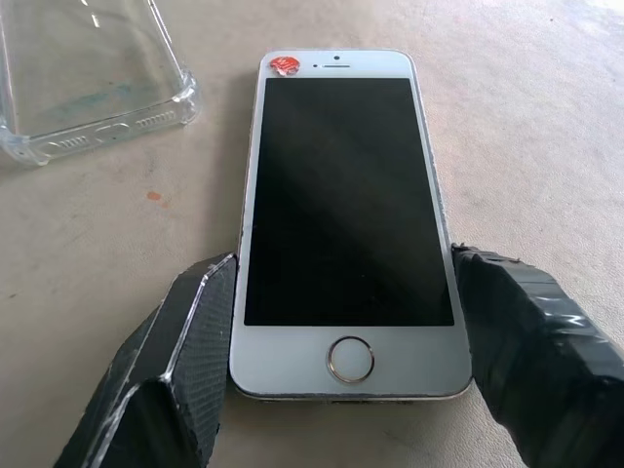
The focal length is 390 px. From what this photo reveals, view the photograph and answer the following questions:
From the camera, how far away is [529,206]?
0.389ft

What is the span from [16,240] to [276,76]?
3.81 inches

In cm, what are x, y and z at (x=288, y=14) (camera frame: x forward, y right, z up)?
(16.9, -0.9, 9.7)

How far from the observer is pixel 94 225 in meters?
0.112

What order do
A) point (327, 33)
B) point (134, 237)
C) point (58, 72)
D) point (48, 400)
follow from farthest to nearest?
point (327, 33)
point (58, 72)
point (134, 237)
point (48, 400)

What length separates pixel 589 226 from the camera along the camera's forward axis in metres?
0.115

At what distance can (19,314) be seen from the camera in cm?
9.7

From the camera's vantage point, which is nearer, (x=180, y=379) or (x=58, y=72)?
(x=180, y=379)

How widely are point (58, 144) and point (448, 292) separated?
0.421 feet

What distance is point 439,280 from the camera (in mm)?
97

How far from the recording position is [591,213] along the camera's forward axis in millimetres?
118

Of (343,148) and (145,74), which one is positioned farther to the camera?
(145,74)

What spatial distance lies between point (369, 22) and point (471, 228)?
0.107m

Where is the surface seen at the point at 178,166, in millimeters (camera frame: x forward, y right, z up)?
(123, -41, 22)

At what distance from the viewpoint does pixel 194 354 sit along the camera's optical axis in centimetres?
6.7

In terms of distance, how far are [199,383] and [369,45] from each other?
14.6 centimetres

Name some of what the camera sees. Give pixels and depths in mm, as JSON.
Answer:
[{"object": "white smartphone", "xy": [346, 204], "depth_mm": 109}]

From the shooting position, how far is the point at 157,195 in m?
0.118
